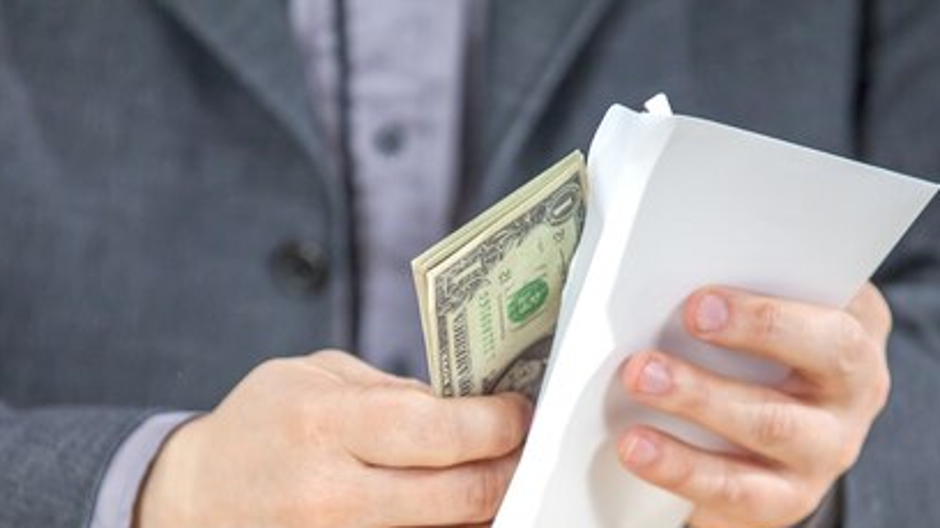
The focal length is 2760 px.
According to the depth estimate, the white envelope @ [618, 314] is 0.873 meters from the camera.
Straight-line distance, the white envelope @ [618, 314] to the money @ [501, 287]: 0.039 meters.
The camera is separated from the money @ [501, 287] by 0.868 meters.
